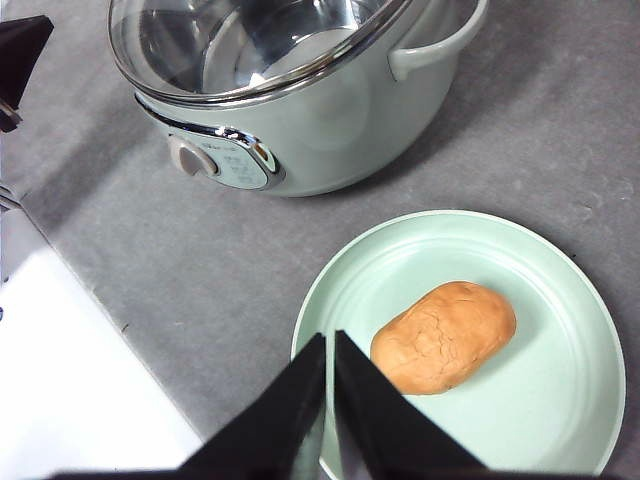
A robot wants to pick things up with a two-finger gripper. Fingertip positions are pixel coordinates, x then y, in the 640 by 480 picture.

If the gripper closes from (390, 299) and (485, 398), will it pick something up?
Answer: Yes

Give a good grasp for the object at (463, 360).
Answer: [[407, 295], [491, 386]]

